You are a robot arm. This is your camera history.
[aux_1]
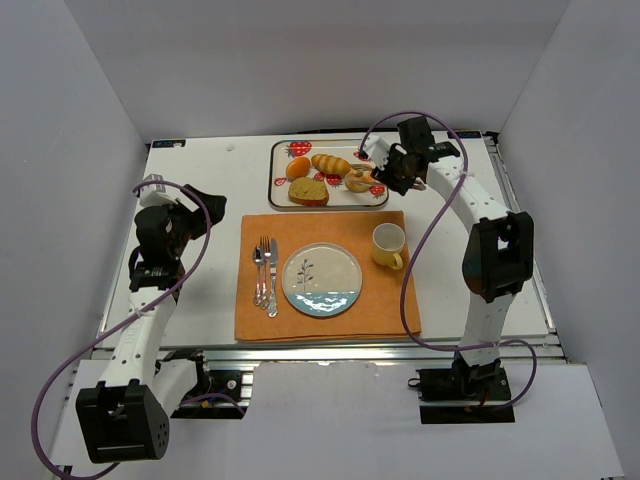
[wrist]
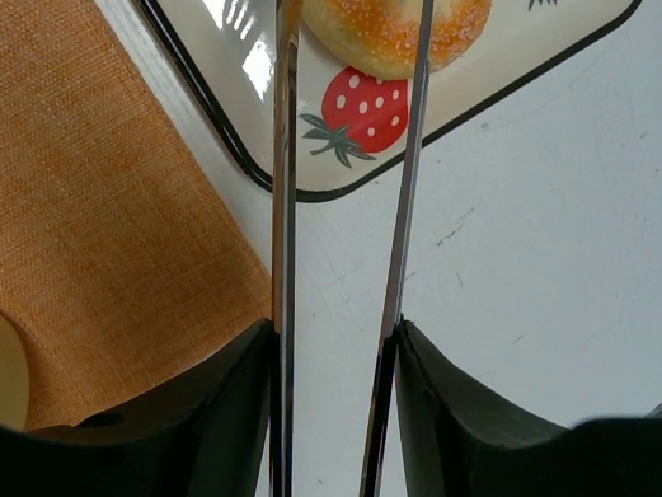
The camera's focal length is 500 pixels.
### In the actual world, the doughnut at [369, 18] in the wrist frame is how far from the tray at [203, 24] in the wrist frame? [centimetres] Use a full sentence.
The direct distance between the doughnut at [369, 18] in the wrist frame and the tray at [203, 24] in the wrist frame works out to 7.4 cm.

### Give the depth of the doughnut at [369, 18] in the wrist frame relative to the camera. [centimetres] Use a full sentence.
As far as I can tell, the doughnut at [369, 18] in the wrist frame is 21.9 cm from the camera.

